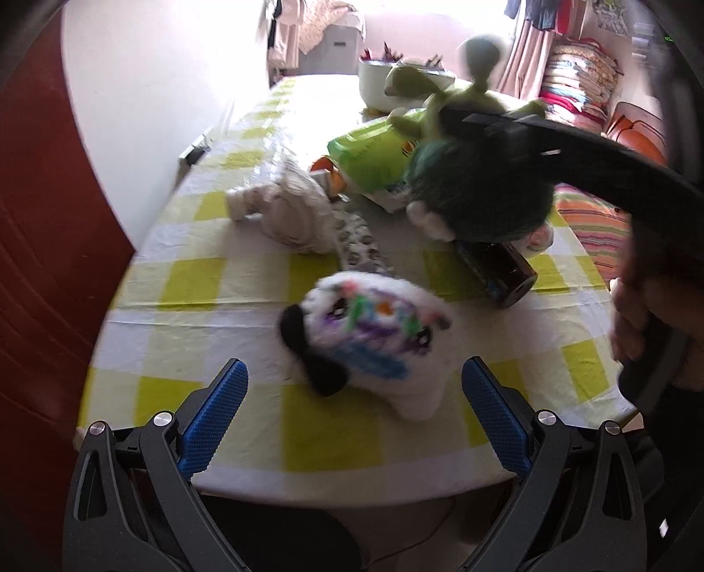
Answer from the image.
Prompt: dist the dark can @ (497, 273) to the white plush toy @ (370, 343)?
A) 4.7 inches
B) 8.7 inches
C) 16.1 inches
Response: A)

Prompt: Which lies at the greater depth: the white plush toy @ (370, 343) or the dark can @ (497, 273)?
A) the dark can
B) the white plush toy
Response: A)

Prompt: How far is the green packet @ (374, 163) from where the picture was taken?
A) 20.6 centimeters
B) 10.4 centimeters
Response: A)

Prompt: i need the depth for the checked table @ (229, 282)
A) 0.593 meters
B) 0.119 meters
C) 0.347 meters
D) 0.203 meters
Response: D)

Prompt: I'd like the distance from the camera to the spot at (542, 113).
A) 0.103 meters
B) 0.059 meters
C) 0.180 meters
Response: A)

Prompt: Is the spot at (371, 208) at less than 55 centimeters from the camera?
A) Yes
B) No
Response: A)

